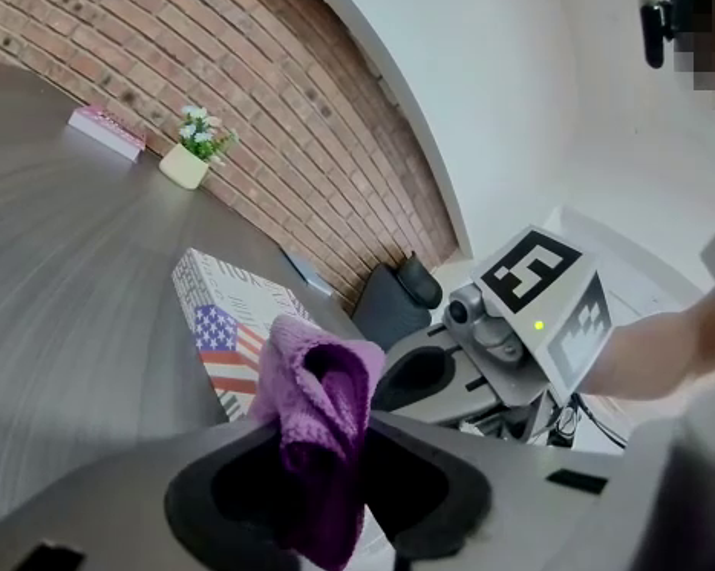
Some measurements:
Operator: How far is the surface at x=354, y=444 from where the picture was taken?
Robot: The surface at x=354, y=444 sits 0.072 meters from the camera.
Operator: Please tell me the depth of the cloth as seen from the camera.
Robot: The cloth appears at a camera distance of 0.077 meters.
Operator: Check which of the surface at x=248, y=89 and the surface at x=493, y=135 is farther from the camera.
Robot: When the surface at x=248, y=89 and the surface at x=493, y=135 are compared by camera distance, the farther is the surface at x=493, y=135.
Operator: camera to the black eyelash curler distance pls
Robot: I can't see the black eyelash curler here.
